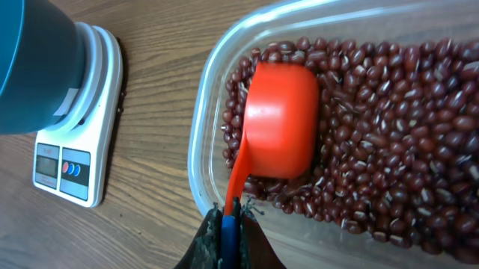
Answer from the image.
Input: Distance between end-effector fingertips and the red-orange scoop, in meters? A rough figure will do.
Output: 0.03
Input: Is the scale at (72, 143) less than 0.19 m from the gripper's fingertips?
Output: nope
